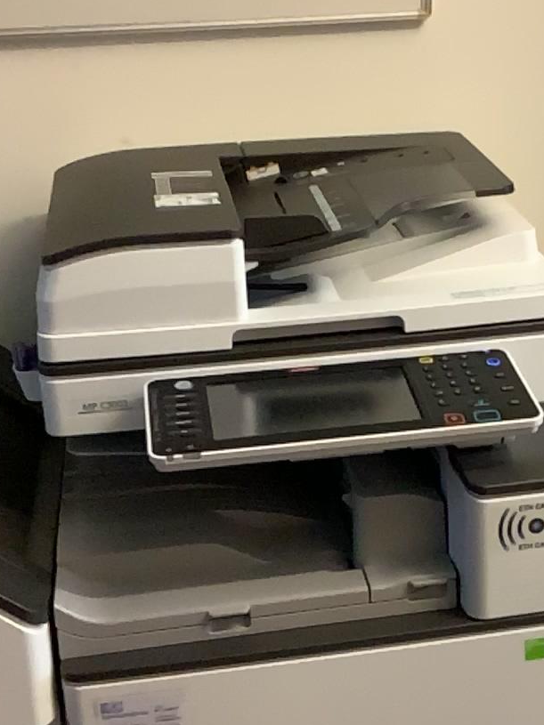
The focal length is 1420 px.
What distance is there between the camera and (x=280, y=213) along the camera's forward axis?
5.07 feet

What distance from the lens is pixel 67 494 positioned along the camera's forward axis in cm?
157

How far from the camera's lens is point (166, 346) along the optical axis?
4.72 feet

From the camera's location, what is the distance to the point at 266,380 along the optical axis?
1.44 meters

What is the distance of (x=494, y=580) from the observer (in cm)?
138

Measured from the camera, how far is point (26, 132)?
6.11 feet

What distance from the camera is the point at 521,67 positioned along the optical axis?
75.7 inches

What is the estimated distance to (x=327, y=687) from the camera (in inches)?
55.0

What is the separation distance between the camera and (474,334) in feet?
4.78

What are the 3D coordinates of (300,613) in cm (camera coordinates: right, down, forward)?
(3, 25, 140)
